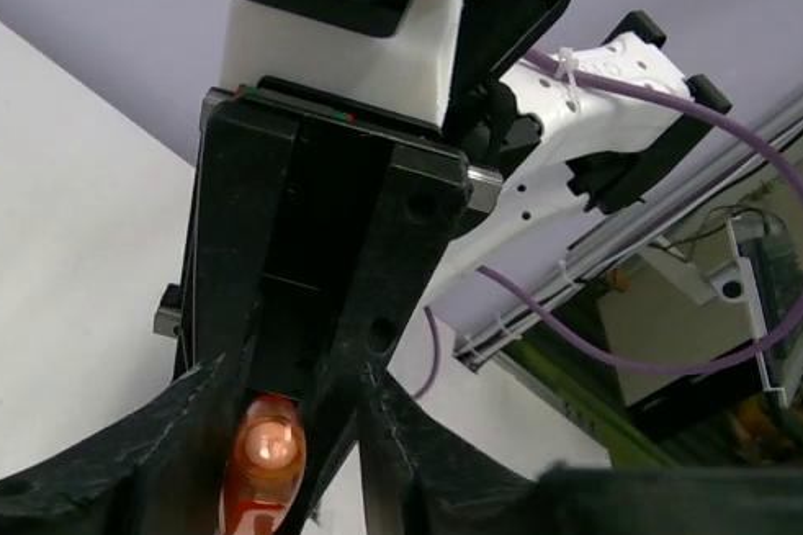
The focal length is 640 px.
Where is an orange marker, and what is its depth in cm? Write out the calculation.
Pixel: (269, 458)
Edge pixels: (226, 474), (296, 491)
Span in the image = sqrt((296 - 226)**2 + (491 - 474)**2) = 72 px
True span ~ 1.3 cm
Distance = focal length * true span / span in the image = 640 * 1.3 / 72 = 11.6 cm
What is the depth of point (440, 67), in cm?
15.5
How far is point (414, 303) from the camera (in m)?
0.159
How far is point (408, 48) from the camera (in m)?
0.153
